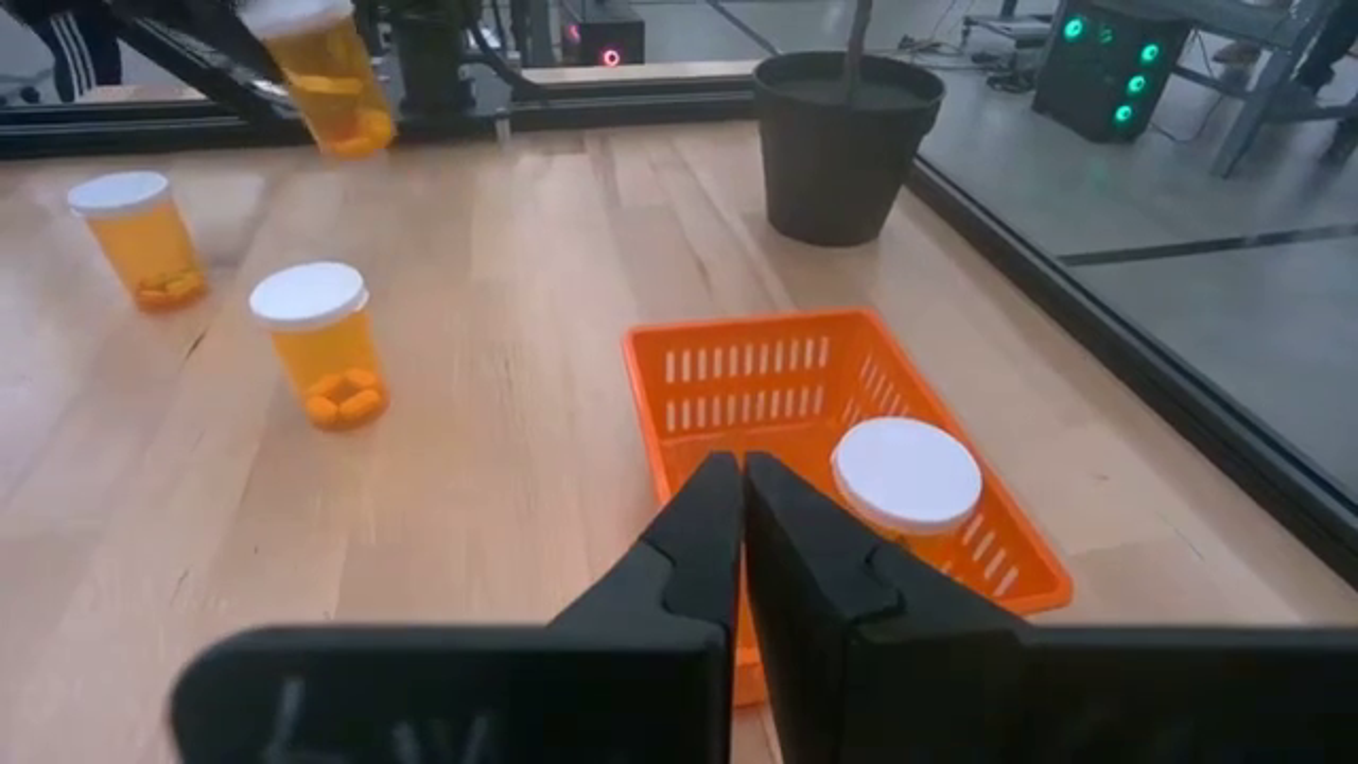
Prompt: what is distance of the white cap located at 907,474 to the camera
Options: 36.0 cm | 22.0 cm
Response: 22.0 cm

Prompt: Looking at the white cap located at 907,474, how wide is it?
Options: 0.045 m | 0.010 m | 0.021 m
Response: 0.045 m

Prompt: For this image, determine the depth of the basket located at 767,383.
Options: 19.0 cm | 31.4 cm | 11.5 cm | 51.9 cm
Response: 31.4 cm

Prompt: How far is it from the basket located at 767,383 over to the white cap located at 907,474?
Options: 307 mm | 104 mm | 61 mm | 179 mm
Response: 104 mm

